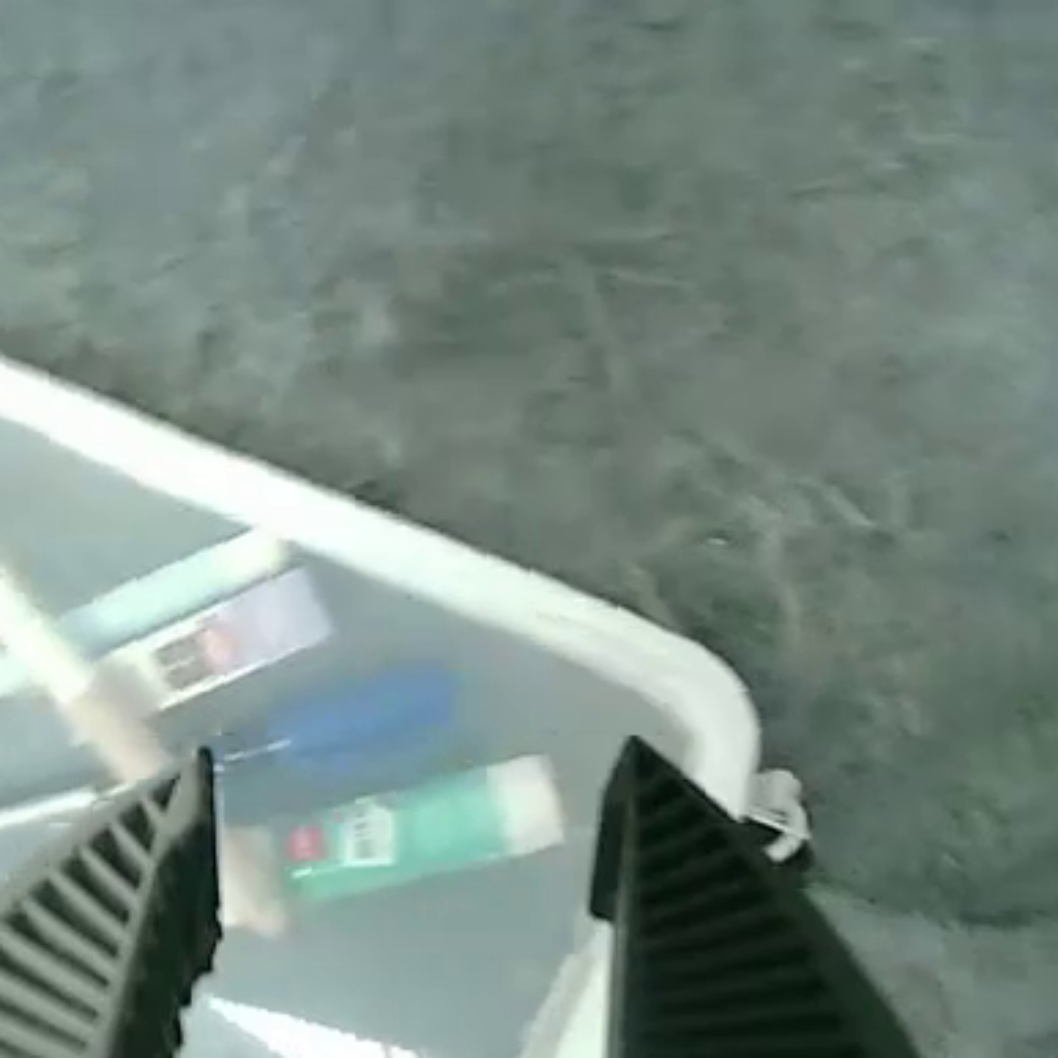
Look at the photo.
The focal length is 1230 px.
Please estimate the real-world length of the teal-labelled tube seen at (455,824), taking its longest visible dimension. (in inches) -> I make the teal-labelled tube seen at (455,824) about 2.4 in.
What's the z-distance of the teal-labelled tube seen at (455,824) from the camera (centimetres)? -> It's roughly 26.9 cm from the lens.
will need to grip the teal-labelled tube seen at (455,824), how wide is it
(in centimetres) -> Looks like 1.9 cm.
